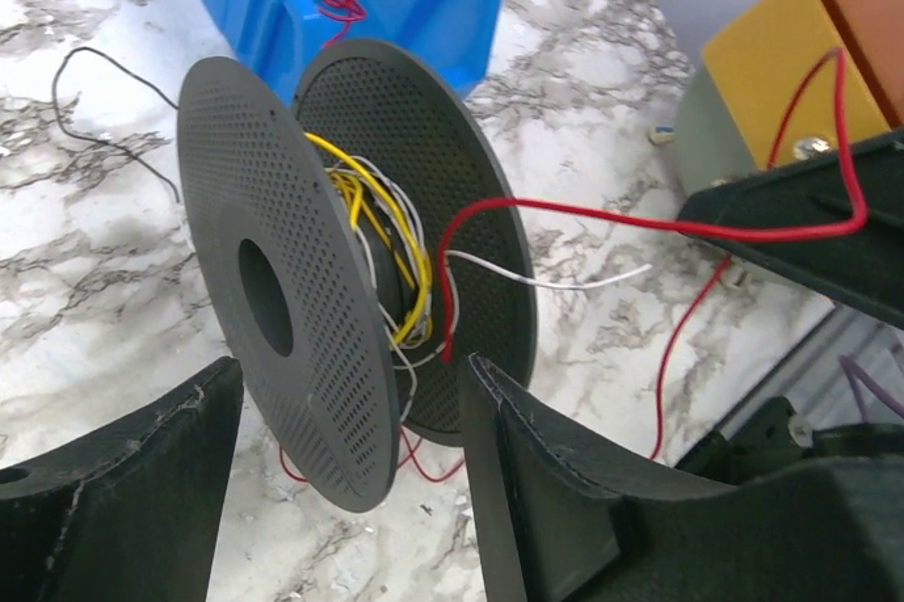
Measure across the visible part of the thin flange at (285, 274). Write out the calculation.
Physical span ≈ 18.1 cm
Edges: (206, 59), (371, 508)
Apparent span = √((371 − 206)² + (508 − 59)²) = 478 px
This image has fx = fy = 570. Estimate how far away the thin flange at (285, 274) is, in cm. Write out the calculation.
Distance from the camera = focal length × physical span ÷ apparent span = 570 × 18.1 ÷ 478 = 21.6 cm
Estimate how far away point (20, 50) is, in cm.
33.6
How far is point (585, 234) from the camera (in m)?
0.480
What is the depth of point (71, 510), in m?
0.064
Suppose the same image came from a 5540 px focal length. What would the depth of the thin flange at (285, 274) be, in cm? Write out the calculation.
Distance from the camera = focal length × physical span ÷ apparent span = 5540 × 18.1 ÷ 478 = 209.8 cm
